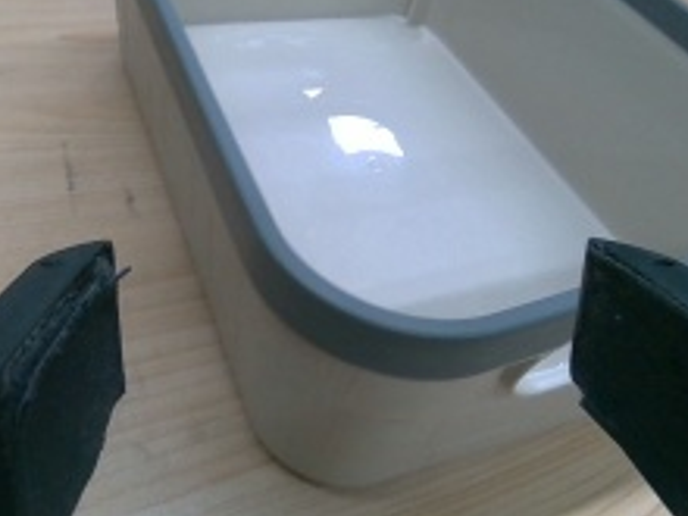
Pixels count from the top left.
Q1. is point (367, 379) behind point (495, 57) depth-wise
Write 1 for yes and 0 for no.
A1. 0

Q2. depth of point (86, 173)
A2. Looks like 25.6 cm.

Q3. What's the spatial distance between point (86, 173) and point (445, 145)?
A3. ~15.9 cm

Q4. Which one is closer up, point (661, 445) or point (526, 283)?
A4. Should be point (661, 445).

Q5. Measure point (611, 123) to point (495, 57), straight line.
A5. ~7.7 cm

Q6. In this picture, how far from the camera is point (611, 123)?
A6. Depth: 28.9 cm.

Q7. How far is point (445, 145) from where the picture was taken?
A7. 31.6 cm.

